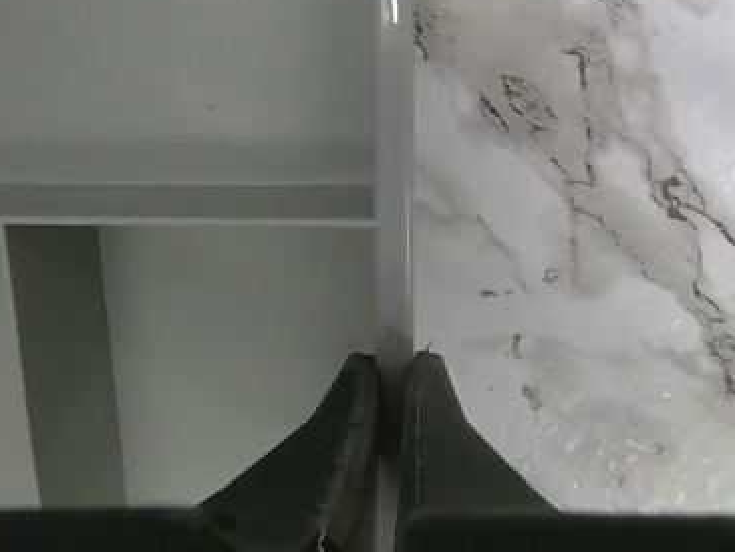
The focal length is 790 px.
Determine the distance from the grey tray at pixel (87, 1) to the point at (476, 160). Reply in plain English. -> The actual distance between the grey tray at pixel (87, 1) and the point at (476, 160) is close to 8.6 centimetres.
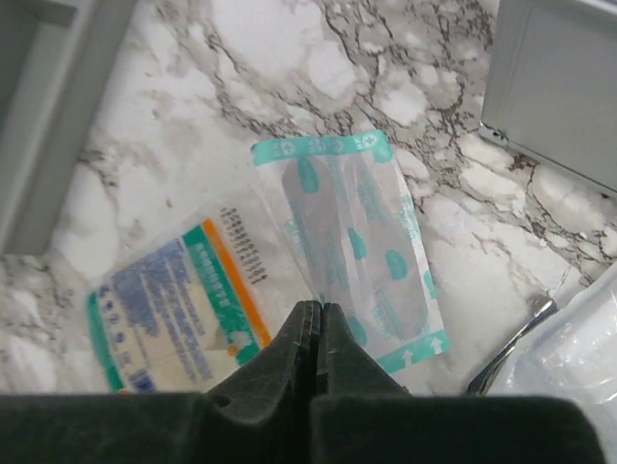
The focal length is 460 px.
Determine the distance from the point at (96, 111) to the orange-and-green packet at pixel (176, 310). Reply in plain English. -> The actual distance between the point at (96, 111) and the orange-and-green packet at pixel (176, 310) is close to 13.7 centimetres.
